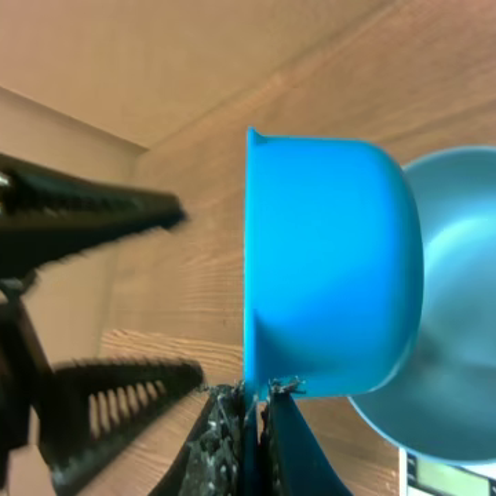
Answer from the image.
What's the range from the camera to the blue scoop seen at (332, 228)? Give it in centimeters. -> 10.0 centimeters
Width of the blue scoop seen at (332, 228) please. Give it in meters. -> 0.042 meters
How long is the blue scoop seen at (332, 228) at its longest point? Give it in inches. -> 2.5 inches
